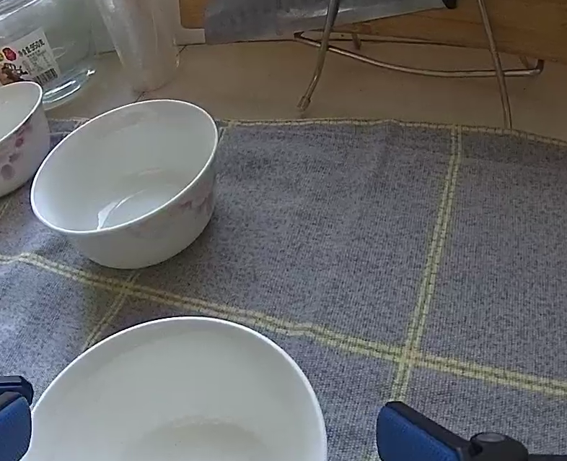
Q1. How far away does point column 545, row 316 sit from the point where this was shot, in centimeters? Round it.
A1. 22 cm

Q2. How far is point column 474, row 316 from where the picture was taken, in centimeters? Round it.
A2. 23 cm

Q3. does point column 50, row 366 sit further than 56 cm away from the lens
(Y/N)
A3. N

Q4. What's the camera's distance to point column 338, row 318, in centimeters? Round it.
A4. 24 cm

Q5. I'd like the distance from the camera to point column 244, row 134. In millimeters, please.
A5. 345 mm

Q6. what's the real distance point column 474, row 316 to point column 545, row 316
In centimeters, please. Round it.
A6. 3 cm

